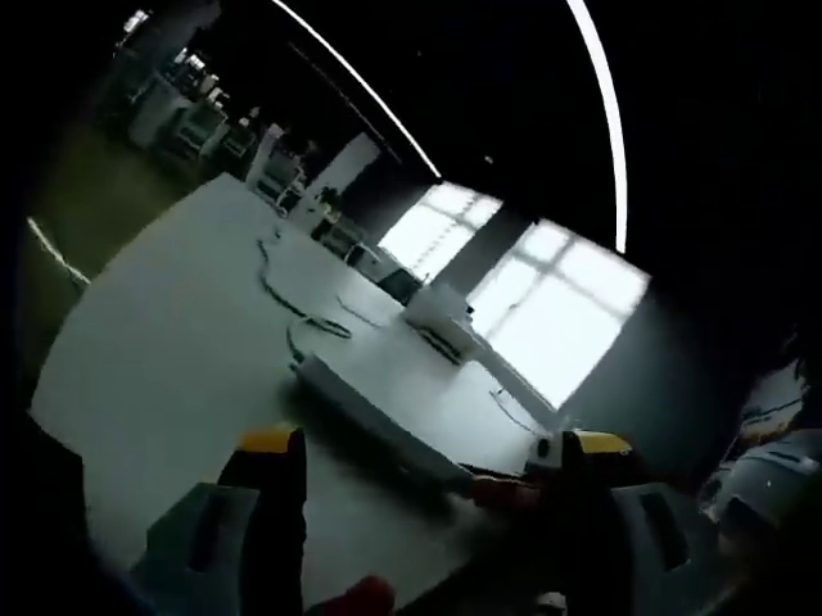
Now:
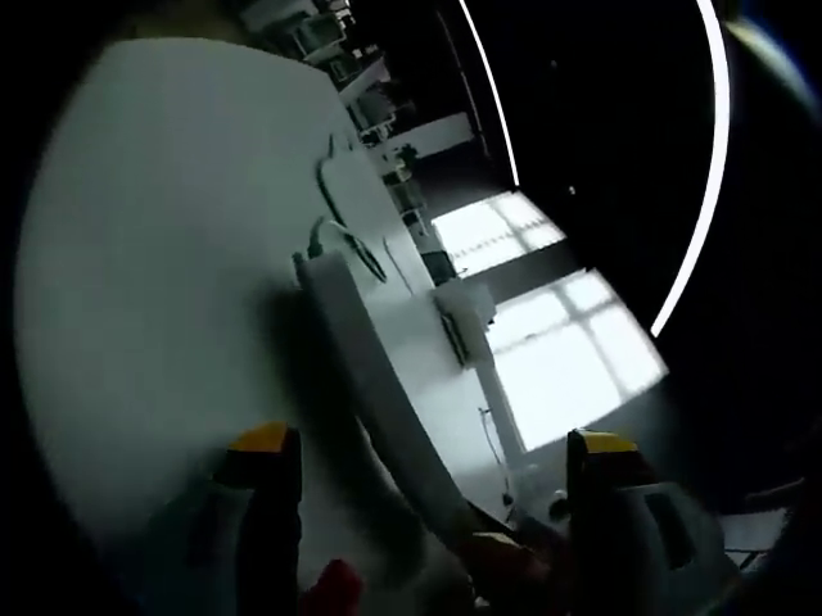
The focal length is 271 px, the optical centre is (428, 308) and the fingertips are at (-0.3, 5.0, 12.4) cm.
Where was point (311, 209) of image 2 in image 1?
[275, 322]
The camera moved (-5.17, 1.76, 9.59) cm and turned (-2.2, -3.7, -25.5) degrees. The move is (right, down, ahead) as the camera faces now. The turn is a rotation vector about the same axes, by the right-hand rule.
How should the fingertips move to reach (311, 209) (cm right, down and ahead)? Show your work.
Match in image 1: (275, 322)
Lens distortion: too large to triangulate
Depth ≈ 24.9 cm
Right of the camera ≈ -12.2 cm
Down from the camera ≈ -10.2 cm
From the fingertips = (right, down, depth) − fingertips = (-12.2, -10.2, 24.9) − (-0.3, 5.0, 12.4) = (-11.9, -15.2, 12.5) cm
Is that point where the fingertips would close? no
